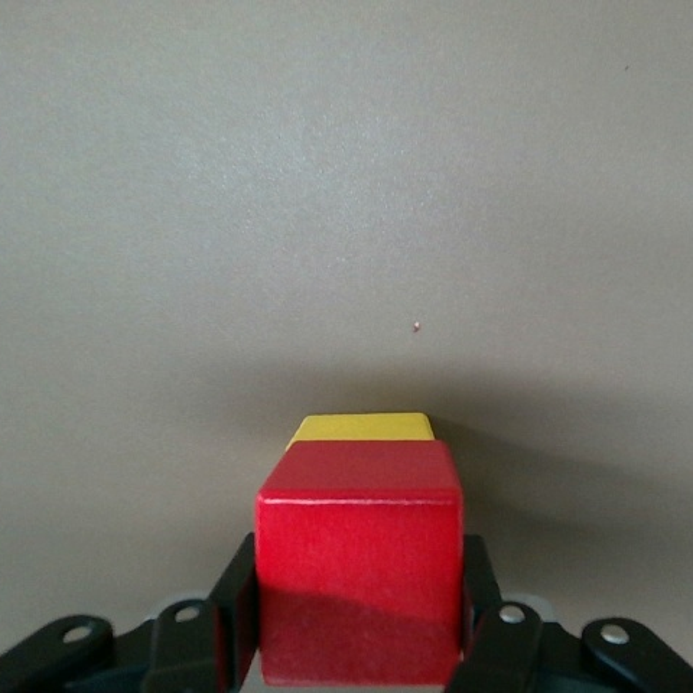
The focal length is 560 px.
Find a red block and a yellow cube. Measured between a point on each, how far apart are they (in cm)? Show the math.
Red block: at (358, 563), depth ≈ 13.7 cm
Yellow cube: at (361, 428), depth ≈ 20.3 cm
Offset across the image ≈ 2.5 cm
Depth offset = 20.3 - 13.7 = 6.6 cm
Total distance = √(offset across the image² + depth offset²) = √(2.5² + 6.6²) = 7.1 cm
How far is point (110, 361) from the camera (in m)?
0.22
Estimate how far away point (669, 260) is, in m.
0.22
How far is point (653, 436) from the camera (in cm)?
23.1
